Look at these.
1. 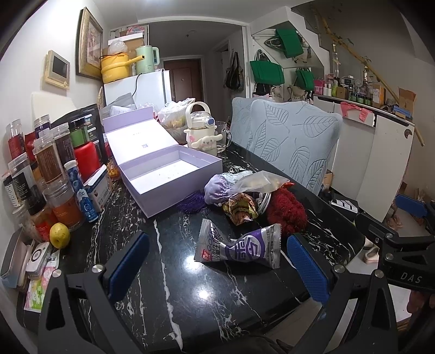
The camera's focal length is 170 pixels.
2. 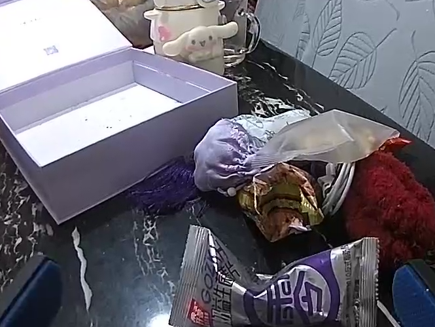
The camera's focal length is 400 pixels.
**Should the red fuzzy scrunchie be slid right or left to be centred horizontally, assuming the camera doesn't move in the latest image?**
left

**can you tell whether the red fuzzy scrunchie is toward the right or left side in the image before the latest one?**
right

